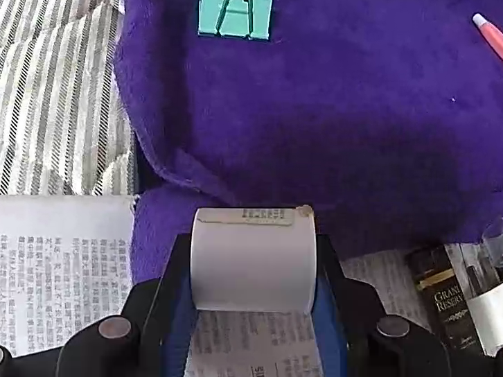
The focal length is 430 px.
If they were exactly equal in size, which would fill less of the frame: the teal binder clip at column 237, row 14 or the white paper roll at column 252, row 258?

the teal binder clip

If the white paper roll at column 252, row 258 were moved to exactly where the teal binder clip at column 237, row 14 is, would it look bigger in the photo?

no

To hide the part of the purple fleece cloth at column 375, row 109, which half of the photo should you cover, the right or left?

right

